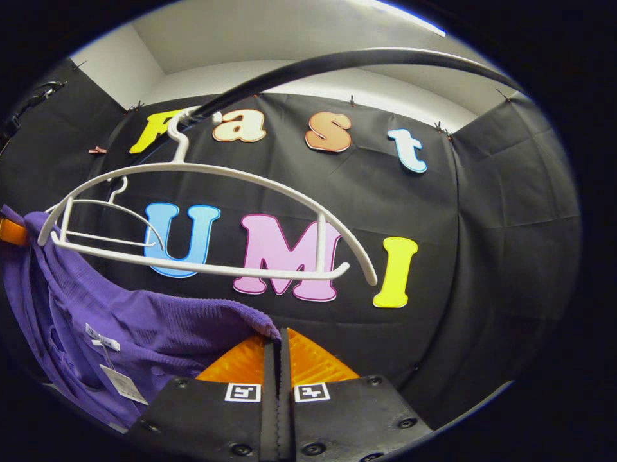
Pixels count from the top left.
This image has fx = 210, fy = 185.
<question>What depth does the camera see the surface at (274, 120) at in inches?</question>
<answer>It's roughly 29.8 inches from the lens.</answer>
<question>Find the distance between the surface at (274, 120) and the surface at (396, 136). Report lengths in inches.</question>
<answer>They're about 22.2 inches apart.</answer>
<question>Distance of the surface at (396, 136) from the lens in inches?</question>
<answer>32.5 inches, roughly.</answer>
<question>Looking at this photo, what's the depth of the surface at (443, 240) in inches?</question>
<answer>It's about 31.0 inches away.</answer>
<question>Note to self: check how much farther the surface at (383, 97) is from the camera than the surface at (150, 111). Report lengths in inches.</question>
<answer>The surface at (383, 97) sits 13.1 inches further back.</answer>
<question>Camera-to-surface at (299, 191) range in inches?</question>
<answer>Approximately 28.4 inches.</answer>
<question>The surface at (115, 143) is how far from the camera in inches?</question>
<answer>Looks like 24.4 inches.</answer>
